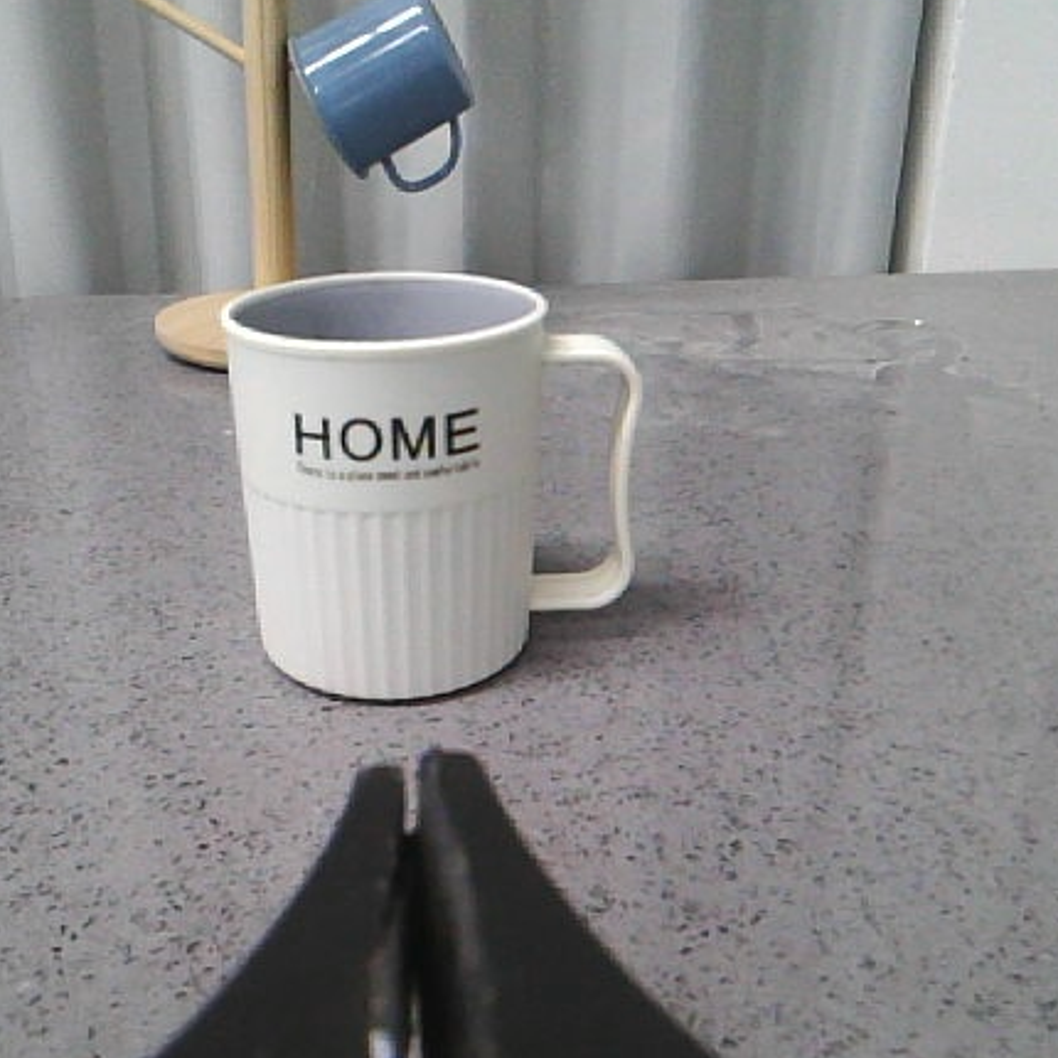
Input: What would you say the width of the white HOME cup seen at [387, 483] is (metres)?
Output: 0.103
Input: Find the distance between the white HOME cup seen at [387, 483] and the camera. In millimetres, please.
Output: 287
